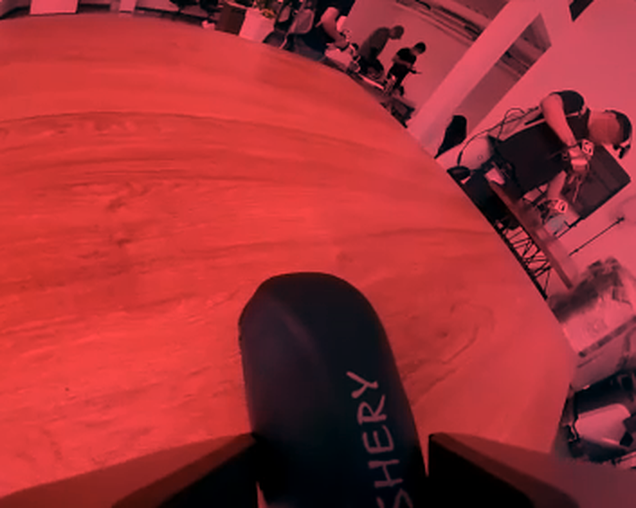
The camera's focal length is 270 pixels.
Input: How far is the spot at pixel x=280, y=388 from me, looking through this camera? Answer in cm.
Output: about 9.9cm
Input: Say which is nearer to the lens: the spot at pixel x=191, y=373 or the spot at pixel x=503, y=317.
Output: the spot at pixel x=191, y=373
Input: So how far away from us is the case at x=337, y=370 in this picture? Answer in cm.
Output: about 9.6cm
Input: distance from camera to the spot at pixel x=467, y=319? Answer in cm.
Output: about 24.2cm
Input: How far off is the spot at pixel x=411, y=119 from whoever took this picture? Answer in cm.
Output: about 289.6cm
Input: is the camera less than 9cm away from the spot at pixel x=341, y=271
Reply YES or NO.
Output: NO
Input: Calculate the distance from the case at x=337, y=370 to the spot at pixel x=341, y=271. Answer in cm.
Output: about 10.9cm
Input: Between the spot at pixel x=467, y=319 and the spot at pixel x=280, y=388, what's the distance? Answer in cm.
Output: about 21.8cm
